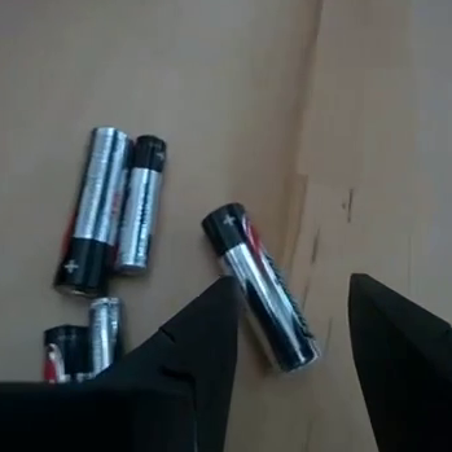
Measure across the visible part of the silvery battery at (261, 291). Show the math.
Physical span: about 4.9 cm
Opposite edges: (217, 208), (302, 367)
Apparent span = sqrt((302 - 217)^2 + (367 - 208)^2) = 180 px
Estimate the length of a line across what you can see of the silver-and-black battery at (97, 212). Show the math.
Physical span: about 1.2 cm
Opposite edges: (75, 207), (119, 217)
Apparent span = sqrt((119 - 75)^2 + (217 - 207)^2) = 45 px
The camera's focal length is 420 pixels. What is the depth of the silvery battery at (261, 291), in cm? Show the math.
Depth = focal length * physical span / apparent span = 420 * 4.9 / 180 = 11.4 cm
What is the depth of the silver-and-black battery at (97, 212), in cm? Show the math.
Depth = focal length * physical span / apparent span = 420 * 1.2 / 45 = 11.2 cm
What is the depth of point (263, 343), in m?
0.12
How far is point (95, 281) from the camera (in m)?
0.11
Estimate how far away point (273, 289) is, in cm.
11.6
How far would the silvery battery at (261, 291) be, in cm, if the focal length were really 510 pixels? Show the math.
Depth = focal length * physical span / apparent span = 510 * 4.9 / 180 = 13.9 cm
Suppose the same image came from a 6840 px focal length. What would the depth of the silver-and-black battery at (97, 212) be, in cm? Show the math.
Depth = focal length * physical span / apparent span = 6840 * 1.2 / 45 = 182.4 cm
